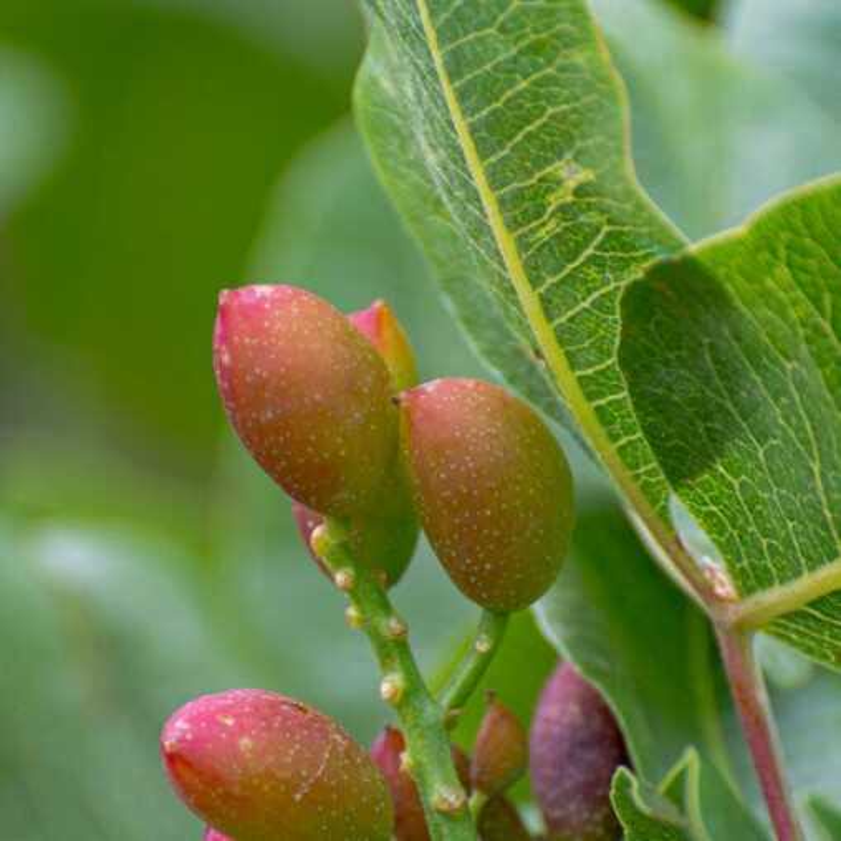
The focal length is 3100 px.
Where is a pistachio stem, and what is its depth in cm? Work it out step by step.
Location: (474, 664)
Endpoints: (447, 725), (500, 613)
Span in pixels = √((500 - 447)² + (725 - 613)²) = 124 px
Actual span ≈ 1.1 cm
Depth = focal length · actual span / span in pixels = 3100 · 1.1 / 124 = 27.5 cm
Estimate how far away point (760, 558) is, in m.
0.26
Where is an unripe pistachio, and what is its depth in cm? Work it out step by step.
Location: (487, 489)
Endpoints: (446, 379), (530, 603)
Span in pixels = √((530 - 446)² + (603 - 379)²) = 239 px
Actual span ≈ 2.0 cm
Depth = focal length · actual span / span in pixels = 3100 · 2.0 / 239 = 25.9 cm
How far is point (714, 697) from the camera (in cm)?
32.1
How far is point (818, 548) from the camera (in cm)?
25.8
